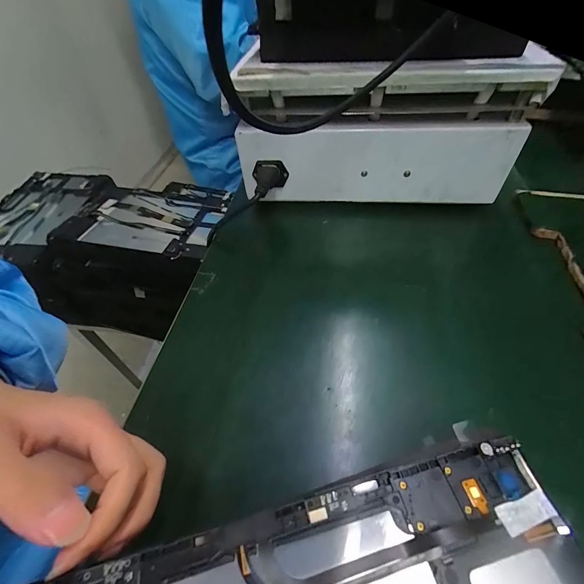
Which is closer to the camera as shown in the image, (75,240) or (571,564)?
(571,564)

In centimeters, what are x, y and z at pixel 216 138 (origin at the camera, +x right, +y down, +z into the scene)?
(-19.0, -38.7, 75.3)

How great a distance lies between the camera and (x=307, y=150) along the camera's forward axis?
12.95 inches

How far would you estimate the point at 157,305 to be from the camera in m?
0.462

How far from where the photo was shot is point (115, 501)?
13.2cm

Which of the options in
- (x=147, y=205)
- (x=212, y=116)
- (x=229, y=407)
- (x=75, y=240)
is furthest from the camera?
(x=212, y=116)

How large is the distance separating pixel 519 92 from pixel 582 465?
46.4 cm

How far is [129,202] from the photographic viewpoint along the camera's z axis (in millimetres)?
499

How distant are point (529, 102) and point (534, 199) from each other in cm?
12.8

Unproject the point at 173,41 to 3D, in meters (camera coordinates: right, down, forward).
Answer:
(-0.226, -0.477, 0.568)

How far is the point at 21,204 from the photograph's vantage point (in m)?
0.537

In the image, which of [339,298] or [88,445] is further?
[339,298]

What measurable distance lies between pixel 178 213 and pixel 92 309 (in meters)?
0.226

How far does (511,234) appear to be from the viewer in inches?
13.93

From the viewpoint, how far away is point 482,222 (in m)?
0.363

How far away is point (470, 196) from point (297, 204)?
206mm

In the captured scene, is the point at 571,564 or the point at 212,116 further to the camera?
the point at 212,116

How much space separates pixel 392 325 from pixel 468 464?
381 mm

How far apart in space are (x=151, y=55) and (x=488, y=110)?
0.745 m

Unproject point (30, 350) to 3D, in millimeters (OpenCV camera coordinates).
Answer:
(-177, 40, 202)

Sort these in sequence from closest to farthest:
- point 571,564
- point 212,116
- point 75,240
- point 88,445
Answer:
1. point 571,564
2. point 88,445
3. point 75,240
4. point 212,116

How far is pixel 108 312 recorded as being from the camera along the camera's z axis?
50.7 cm

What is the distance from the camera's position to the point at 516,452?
0.133 meters
